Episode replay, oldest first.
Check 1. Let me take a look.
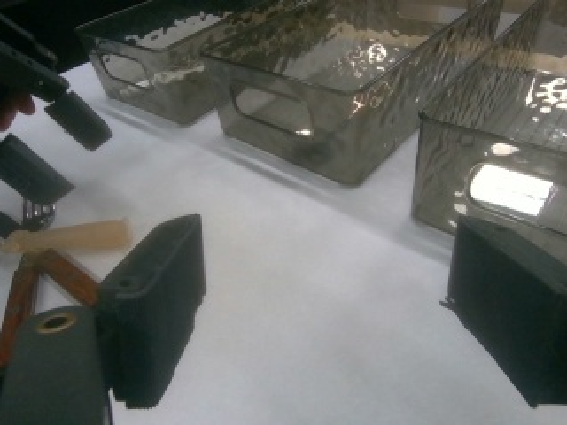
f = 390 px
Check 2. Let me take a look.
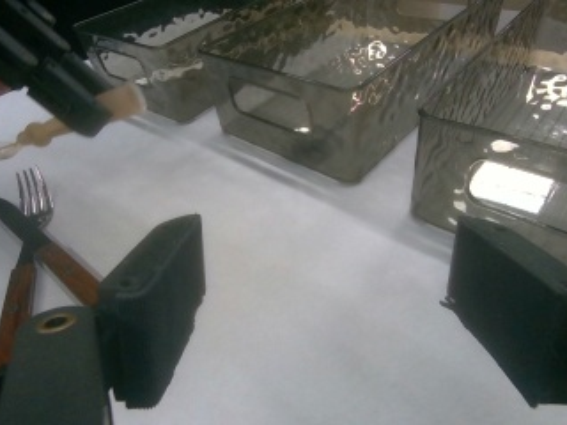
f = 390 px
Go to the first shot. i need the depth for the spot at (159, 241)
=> 8.3 centimeters.
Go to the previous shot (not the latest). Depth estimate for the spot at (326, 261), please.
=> 23.9 centimeters.
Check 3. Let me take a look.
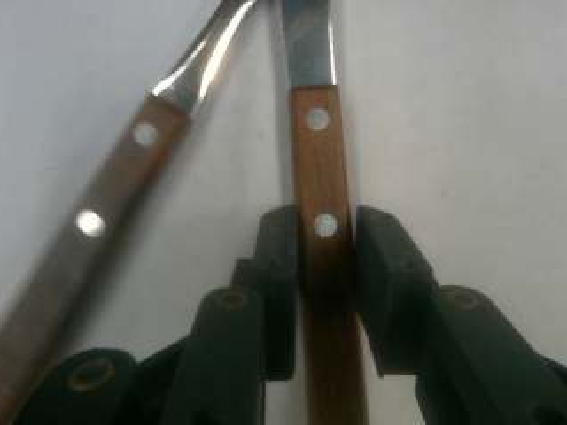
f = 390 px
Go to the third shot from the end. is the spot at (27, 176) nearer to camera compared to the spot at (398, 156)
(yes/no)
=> Yes.
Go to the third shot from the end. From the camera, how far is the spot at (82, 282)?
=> 23.8 centimeters.
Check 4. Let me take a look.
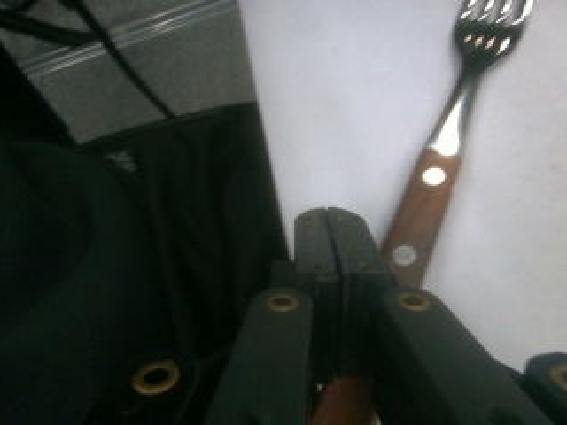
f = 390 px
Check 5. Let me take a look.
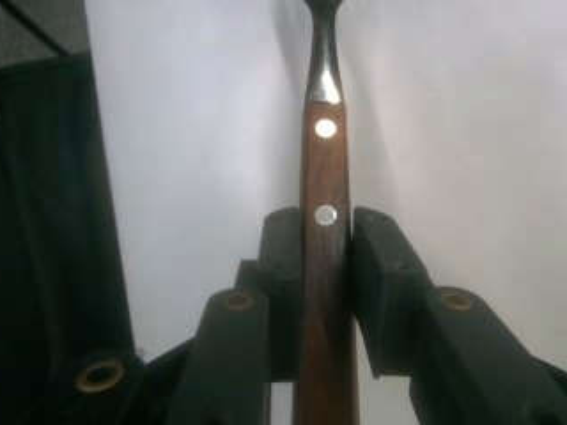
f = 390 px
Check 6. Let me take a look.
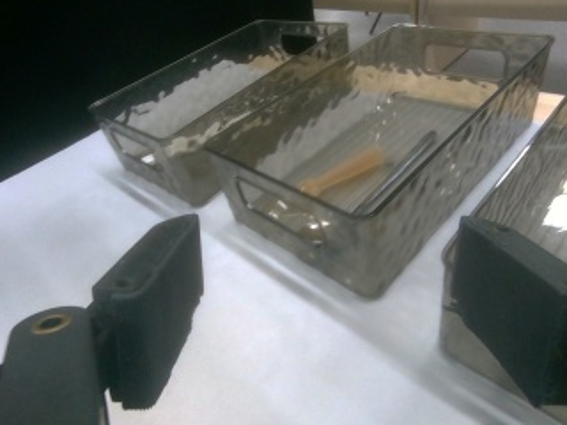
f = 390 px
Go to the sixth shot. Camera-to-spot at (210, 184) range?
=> 36.1 centimeters.
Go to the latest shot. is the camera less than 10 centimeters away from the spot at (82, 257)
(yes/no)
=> No.
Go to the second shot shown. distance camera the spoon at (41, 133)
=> 23.2 centimeters.
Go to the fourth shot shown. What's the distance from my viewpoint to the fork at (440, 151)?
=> 12.9 centimeters.
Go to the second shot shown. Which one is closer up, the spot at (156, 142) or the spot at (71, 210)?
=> The spot at (71, 210).
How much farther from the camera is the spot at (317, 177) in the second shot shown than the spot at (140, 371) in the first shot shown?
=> 22.7 centimeters.
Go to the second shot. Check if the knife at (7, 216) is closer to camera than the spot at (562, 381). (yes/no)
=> No.
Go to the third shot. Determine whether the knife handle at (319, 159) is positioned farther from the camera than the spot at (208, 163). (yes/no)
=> No.
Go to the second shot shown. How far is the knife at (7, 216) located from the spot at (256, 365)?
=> 23.5 centimeters.
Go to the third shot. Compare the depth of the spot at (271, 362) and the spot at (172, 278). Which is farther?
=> The spot at (172, 278).
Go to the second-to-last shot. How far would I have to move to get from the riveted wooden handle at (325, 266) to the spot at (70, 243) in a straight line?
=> 16.8 centimeters.
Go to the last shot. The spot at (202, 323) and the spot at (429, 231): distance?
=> 17.0 centimeters.
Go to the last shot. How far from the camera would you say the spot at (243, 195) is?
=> 29.3 centimeters.
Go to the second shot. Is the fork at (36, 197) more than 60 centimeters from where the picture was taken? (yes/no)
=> No.
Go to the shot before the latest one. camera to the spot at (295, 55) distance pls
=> 16.2 centimeters.
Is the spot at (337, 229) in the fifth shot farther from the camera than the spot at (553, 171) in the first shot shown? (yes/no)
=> No.
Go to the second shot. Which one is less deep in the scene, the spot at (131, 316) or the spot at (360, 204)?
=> The spot at (131, 316).
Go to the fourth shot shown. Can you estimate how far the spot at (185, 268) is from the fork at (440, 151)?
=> 12.6 centimeters.
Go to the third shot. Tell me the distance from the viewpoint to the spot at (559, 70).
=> 11.6 centimeters.
